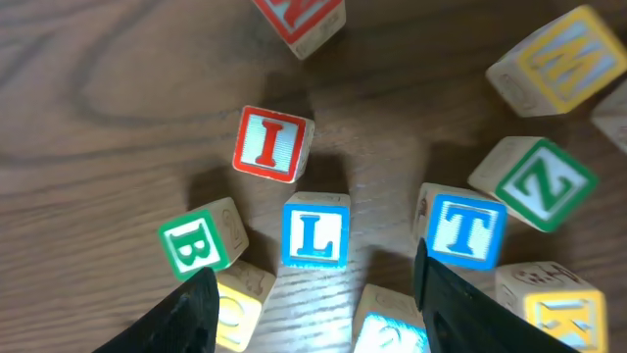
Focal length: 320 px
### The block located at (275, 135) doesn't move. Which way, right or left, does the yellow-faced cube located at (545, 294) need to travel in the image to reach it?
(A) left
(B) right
(A)

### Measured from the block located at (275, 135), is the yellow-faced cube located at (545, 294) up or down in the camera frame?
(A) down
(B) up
(A)

